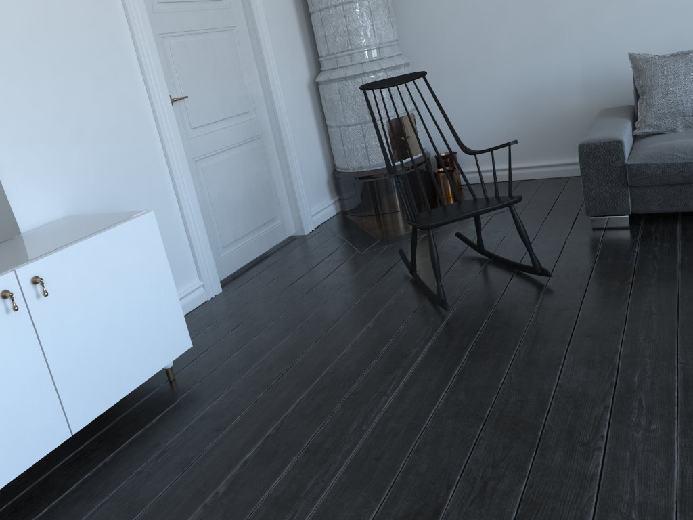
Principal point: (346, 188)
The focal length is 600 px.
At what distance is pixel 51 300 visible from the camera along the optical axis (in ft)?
6.58

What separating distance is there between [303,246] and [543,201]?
160 centimetres

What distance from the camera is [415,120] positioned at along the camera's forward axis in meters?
4.39

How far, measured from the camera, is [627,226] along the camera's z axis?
3125mm

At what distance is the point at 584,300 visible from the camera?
247cm

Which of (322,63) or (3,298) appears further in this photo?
(322,63)

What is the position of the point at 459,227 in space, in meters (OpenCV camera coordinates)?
(0.70, 0.24, 3.70)

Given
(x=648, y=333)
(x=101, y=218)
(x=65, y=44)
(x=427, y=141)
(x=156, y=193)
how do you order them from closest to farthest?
(x=648, y=333) → (x=65, y=44) → (x=156, y=193) → (x=427, y=141) → (x=101, y=218)

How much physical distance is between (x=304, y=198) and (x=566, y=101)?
196 cm

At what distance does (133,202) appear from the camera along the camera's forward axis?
3010mm

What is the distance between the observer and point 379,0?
4.16 m

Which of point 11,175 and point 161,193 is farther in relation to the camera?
point 161,193

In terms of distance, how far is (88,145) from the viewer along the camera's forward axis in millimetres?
2807

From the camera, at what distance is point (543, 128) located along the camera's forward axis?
431cm

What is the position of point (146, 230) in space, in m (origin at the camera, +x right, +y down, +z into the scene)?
(-0.79, 0.17, 2.37)

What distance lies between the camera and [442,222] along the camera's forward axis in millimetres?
2601

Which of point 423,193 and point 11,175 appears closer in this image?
point 11,175

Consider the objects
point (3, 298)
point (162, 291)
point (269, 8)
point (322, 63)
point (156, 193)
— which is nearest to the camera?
point (3, 298)

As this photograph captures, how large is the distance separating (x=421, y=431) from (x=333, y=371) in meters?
0.55

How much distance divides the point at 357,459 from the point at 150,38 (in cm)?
235

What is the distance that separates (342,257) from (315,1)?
6.04ft

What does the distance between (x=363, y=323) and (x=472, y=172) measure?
228 centimetres

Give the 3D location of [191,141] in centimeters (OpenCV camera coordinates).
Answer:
(-90, -27, 346)
